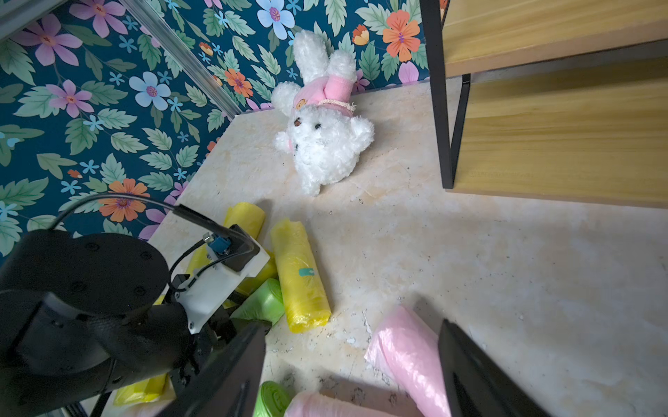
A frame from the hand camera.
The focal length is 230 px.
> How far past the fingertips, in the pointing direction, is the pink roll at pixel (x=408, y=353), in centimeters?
Close to 6.8 centimeters.
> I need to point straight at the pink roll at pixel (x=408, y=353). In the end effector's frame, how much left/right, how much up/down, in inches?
It's 2.0 inches right and 4.5 inches down.
